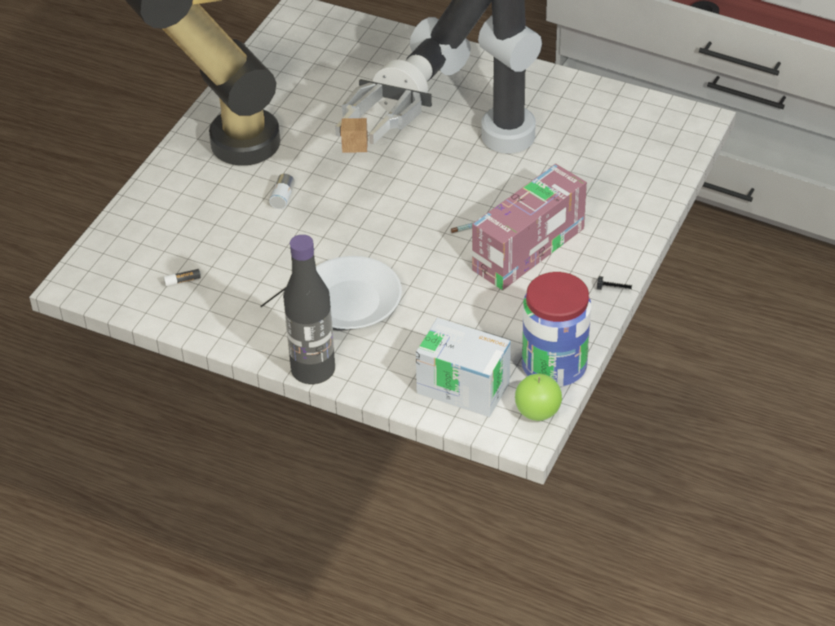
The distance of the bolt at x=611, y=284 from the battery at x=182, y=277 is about 59 centimeters.
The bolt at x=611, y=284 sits 257 centimeters from the camera.
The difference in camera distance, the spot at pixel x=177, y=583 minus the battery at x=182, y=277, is 81 centimeters.
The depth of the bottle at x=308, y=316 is 238 centimeters.
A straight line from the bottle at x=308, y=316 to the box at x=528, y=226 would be 36 centimeters long.
